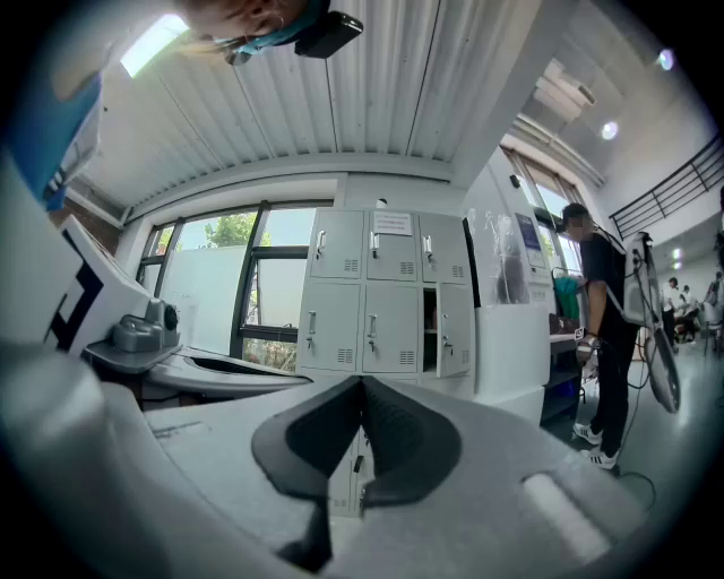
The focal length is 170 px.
Is the gap between the camera and the open door near 455,327 smaller than 40 cm? Reply YES or NO.
=> NO
What's the depth of the surface at 239,187 in this frame?
=> 161.8 cm or so.
Find which of the surface at 253,388 and the surface at 277,207 lies farther from the camera.
=> The surface at 277,207, by depth.
Find the difference in distance from the camera, the surface at 249,335 versus the surface at 354,255.
=> by 58.5 cm
Which is closest to the camera between the surface at 259,319 and the surface at 325,416?
=> The surface at 325,416, I think.
